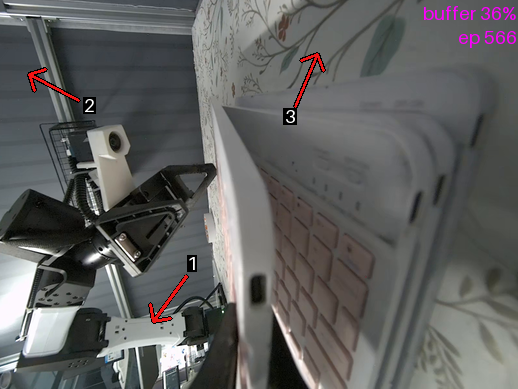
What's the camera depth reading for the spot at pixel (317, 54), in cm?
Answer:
12.2
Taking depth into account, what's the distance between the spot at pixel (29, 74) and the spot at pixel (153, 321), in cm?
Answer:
67.3
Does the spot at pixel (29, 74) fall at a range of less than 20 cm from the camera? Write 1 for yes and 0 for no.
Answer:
0
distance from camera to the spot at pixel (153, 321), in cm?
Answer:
56.4
